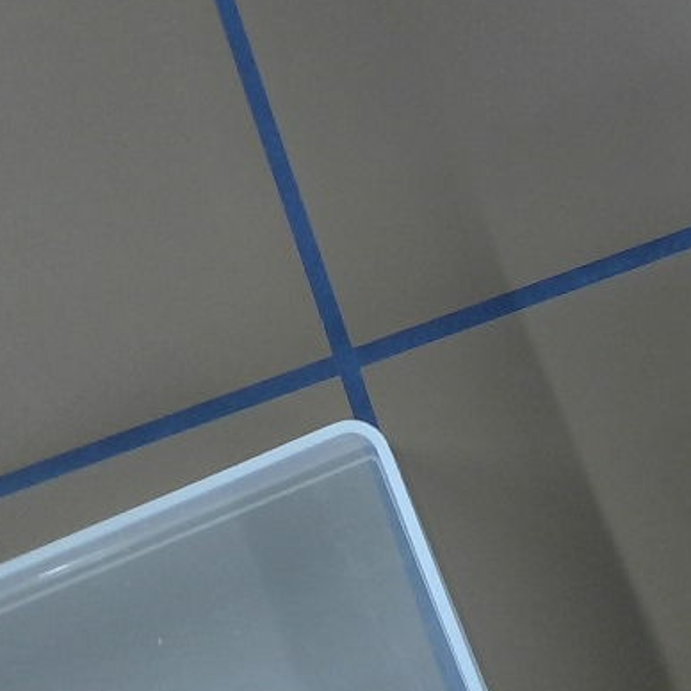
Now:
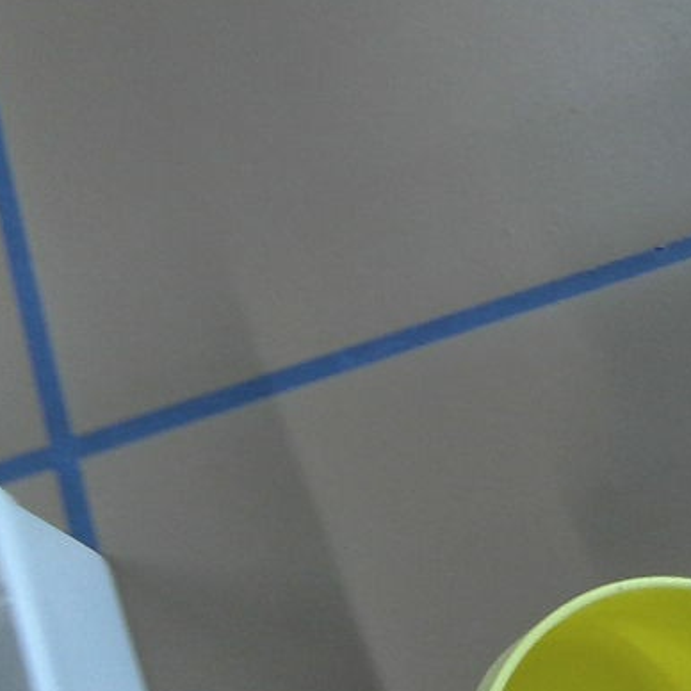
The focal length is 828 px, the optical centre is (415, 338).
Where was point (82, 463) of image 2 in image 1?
[363, 370]
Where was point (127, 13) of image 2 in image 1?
out of view
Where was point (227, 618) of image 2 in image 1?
[495, 494]
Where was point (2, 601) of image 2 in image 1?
[315, 481]
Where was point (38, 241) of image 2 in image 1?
[297, 170]
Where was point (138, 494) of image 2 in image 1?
[412, 395]
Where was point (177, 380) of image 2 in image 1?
[434, 297]
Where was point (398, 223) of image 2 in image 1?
[622, 145]
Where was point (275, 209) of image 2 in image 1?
[507, 134]
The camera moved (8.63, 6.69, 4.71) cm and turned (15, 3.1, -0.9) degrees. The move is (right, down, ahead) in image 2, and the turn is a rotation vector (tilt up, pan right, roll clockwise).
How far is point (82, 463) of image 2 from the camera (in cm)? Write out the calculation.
Same point in image 1: (363, 370)
Lens distortion: small
With the camera's turn undone = (363, 370) rotated by (-15, -3.1, 0.9) degrees = (312, 594)
Shift in x = 312 - 82 = 230 px
Pixels from centre = 312 - 415 = -103 px
Depth = (focal length * move right - pixels from centre * move ahead) / shift = (828 * 8.63 - (-103) * 4.71) / 230 = (7145.64 - (-485.13)) / 230 = 7630.77 / 230 = 33.2 cm
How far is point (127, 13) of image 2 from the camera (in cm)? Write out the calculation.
Same point in image 1: out of view, so can't triangulate
Depth: about 40.8 cm
